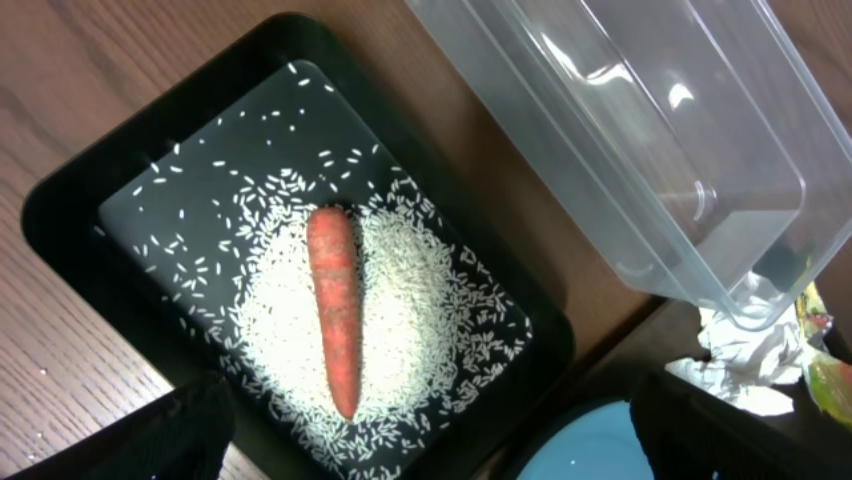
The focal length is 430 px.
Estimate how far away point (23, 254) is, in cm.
24.1
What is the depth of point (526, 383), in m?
0.295
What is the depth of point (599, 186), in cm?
25.4
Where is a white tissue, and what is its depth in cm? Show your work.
Pixel: (755, 358)
Endpoints: (667, 364), (801, 360)
Apparent size = √((801 − 667)² + (364 − 360)²) = 134 px
Actual size ≈ 10.8 cm
Distance = focal length × actual size / apparent size = 430 × 10.8 / 134 = 34.7 cm
